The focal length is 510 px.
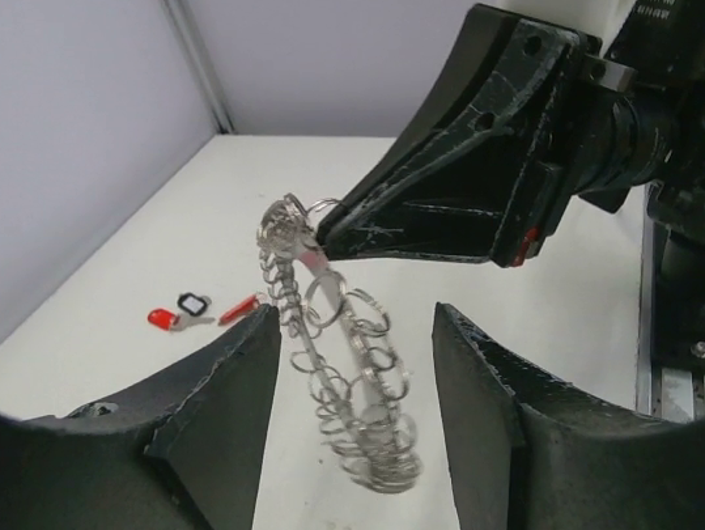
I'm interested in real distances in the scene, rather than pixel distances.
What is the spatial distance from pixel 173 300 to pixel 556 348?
1.437ft

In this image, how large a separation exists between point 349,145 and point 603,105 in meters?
0.624

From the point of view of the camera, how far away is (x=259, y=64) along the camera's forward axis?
86.6 cm

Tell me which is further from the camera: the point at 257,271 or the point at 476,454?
the point at 257,271

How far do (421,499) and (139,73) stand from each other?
2.440 feet

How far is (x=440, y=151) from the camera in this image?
20.2 cm

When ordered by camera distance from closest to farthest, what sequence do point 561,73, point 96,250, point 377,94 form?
point 561,73
point 96,250
point 377,94

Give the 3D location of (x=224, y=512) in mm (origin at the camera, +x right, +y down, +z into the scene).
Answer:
(-22, 43, 89)

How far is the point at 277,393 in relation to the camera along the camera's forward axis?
49.5 cm

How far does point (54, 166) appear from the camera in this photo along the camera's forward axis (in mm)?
699

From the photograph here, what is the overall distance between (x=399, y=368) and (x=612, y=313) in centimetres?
20.8

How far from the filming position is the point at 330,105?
86.6cm

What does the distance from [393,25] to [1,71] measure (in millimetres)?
512

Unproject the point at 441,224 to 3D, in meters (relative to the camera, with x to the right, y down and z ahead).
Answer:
(0.038, -0.018, 0.221)

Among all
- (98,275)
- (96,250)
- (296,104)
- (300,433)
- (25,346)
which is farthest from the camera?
(296,104)

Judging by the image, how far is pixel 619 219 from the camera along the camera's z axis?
55.9 cm

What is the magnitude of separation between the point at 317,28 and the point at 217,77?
24.1 centimetres

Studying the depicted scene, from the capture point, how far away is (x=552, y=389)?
87mm

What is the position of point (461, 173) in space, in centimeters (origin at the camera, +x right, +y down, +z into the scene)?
(4.5, -3.8, 21.0)

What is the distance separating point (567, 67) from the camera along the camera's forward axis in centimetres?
19.0

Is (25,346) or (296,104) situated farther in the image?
(296,104)

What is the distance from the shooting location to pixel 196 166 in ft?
2.836
